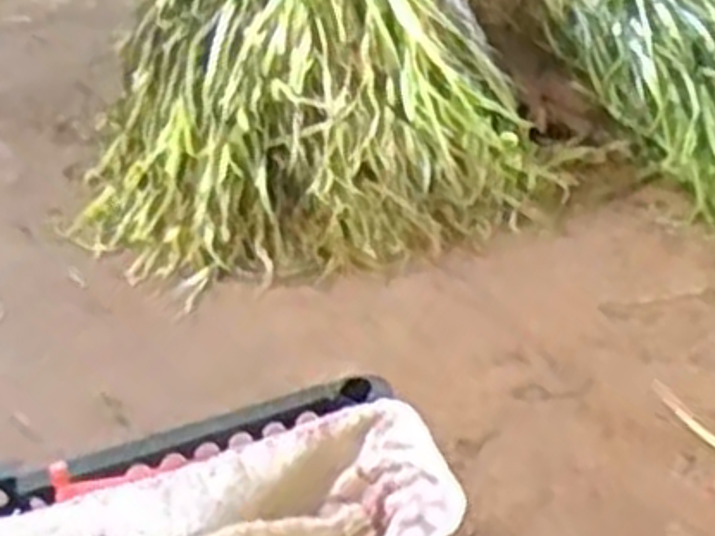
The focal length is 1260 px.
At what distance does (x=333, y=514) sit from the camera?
778 millimetres

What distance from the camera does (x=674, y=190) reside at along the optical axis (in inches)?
61.50

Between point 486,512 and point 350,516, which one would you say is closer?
point 350,516

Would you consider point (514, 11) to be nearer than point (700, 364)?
No

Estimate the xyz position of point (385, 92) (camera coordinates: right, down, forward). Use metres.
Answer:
(0.035, -0.221, 1.580)

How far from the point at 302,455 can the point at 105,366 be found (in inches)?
27.34

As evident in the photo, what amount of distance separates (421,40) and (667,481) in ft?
2.37

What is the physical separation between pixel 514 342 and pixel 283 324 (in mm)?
272

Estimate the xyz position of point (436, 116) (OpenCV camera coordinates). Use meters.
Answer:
(0.101, -0.194, 1.599)

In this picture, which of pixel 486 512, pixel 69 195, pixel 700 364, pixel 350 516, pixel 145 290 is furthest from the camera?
pixel 69 195

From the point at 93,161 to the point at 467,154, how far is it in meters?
0.53

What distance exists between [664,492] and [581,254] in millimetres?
415

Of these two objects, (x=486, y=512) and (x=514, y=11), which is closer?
(x=486, y=512)

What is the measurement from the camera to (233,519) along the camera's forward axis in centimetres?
79.0

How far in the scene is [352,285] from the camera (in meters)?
1.47

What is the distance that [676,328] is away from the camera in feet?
4.32

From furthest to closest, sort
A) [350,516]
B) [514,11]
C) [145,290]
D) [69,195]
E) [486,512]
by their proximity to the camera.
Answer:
[514,11]
[69,195]
[145,290]
[486,512]
[350,516]

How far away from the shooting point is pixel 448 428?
4.041ft

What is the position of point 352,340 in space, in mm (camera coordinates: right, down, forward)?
(-5, 79, 1375)

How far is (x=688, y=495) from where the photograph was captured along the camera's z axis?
1119 mm

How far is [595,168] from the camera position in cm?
162.7

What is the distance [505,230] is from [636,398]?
37.0cm

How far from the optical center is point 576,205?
156.5 centimetres
